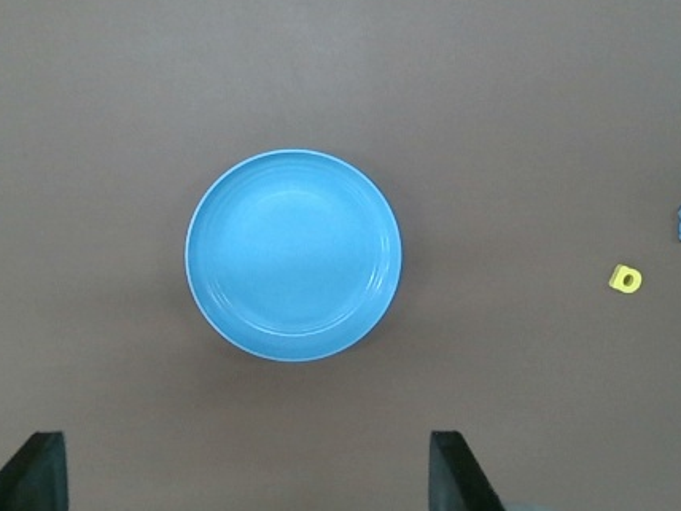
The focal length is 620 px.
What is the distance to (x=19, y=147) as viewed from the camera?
54.6cm

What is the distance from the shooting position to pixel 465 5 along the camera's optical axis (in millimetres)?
559

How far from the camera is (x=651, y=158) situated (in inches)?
23.66

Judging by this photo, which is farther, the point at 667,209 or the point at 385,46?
the point at 667,209

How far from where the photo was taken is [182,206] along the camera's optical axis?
571 mm

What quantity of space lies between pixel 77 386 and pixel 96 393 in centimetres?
2.0

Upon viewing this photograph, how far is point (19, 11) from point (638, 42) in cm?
57.0

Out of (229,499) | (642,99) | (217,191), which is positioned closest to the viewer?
(217,191)

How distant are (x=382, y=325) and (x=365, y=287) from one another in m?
0.046

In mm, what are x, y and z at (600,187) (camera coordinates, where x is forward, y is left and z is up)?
(602, -245, 66)

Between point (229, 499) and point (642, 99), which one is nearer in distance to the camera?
point (642, 99)

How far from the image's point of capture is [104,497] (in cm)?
61.8

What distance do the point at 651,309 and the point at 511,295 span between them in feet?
0.456

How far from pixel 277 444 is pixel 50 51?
17.12 inches

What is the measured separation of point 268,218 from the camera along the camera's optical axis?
574 millimetres

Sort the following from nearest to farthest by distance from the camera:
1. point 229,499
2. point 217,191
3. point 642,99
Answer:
point 217,191, point 642,99, point 229,499

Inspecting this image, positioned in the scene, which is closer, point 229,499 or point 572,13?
point 572,13

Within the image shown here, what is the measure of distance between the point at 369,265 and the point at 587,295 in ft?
0.709

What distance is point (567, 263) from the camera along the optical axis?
613 mm

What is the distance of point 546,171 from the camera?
1.951 ft

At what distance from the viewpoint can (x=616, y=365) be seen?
0.637 metres

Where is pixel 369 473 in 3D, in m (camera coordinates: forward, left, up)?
(0.636, -0.028, -0.217)

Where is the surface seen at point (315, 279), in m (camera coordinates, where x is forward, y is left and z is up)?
(0.589, 0.024, -0.022)
